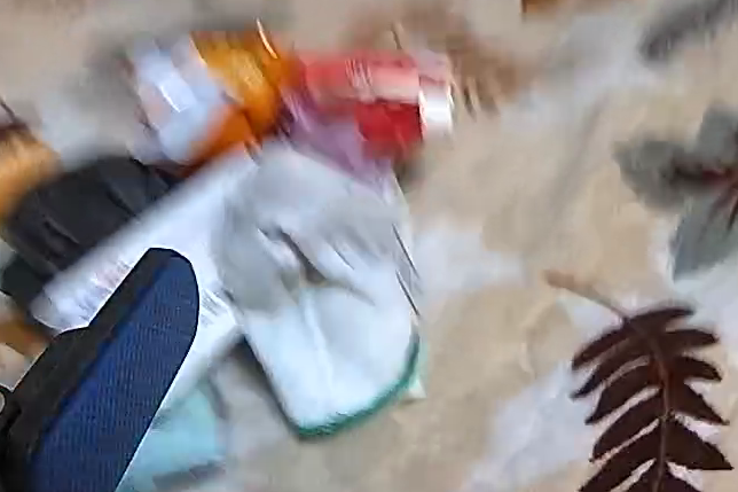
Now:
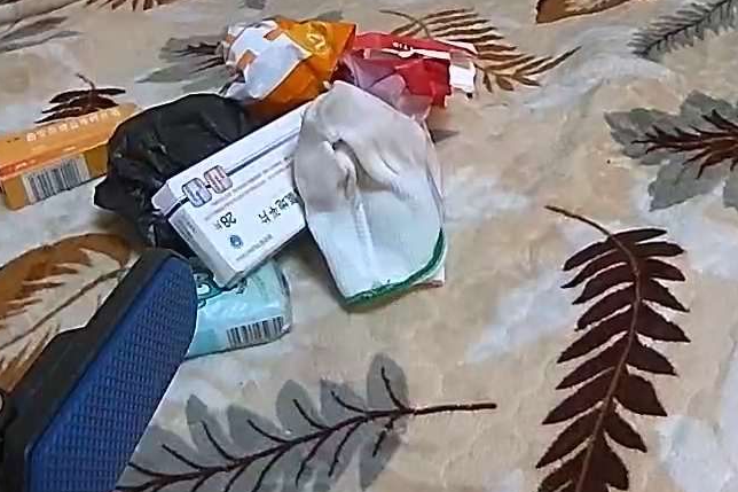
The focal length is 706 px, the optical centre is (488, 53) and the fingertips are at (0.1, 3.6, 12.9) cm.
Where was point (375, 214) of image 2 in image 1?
[330, 317]
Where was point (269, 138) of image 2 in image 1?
[192, 213]
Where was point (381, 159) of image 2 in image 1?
[332, 250]
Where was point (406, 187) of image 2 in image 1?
[366, 282]
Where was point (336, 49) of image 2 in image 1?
[277, 88]
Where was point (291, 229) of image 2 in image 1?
[224, 338]
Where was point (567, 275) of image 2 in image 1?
[577, 379]
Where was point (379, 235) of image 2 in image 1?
[336, 343]
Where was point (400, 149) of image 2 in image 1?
[356, 234]
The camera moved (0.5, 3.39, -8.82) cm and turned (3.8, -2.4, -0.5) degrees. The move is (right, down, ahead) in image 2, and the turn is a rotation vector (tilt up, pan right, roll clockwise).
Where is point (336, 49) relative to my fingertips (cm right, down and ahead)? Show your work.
Same point in image 1: (277, 88)
Lens distortion: small
Without the rotation = (277, 88) rotated by (-3.8, 2.4, 0.5) degrees = (307, 133)
Disparity in y = 133 - 49 = 84 px
Pixels from centre = 133 - 53 = 80 px
Depth = (focal length * move down - pixels from centre * move ahead) / disparity = (706 * 3.39 - 80 * (-8.82)) / 84 = (2393.34 - (-705.6)) / 84 = 3098.94 / 84 = 36.9 cm
Right of the camera: about -8.1 cm
Down from the camera: about -0.2 cm
From the fingertips = (right, down, depth) - fingertips = (-8.1, -0.2, 36.9) - (0.1, 3.6, 12.9) = (-8.2, -3.8, 24.0) cm
Between the fingers? no
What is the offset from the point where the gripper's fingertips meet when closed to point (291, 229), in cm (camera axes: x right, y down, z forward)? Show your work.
Same point in image 1: (224, 338)
Lens distortion: too large to triangulate
Estimated depth: about 30.9 cm
Right of the camera: about -9.1 cm
Down from the camera: about 8.1 cm
From the fingertips = (right, down, depth) - fingertips = (-9.1, 8.1, 30.9) - (0.1, 3.6, 12.9) = (-9.2, 4.5, 18.0) cm
Between the fingers? no
